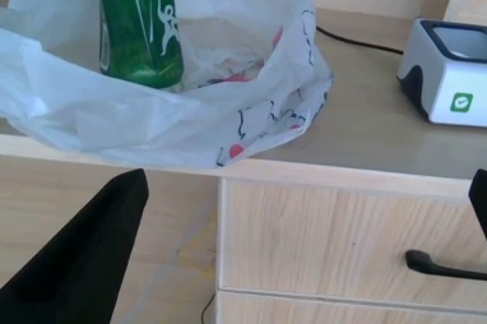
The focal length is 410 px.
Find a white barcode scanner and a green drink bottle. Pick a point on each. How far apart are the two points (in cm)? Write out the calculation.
White barcode scanner: pixel (469, 78), depth ≈ 35.3 cm
Green drink bottle: pixel (142, 52), depth ≈ 32.7 cm
Offset in the image plane ≈ 27.4 cm
Depth offset = 35.3 - 32.7 = 2.6 cm
Total distance = √(offset in the image plane² + depth offset²) = √(27.4² + 2.6²) = 27.5 cm
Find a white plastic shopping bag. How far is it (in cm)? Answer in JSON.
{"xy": [8, 65], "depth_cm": 18.7}
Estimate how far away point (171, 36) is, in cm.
34.0
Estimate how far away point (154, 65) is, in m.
0.33
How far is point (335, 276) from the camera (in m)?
0.40
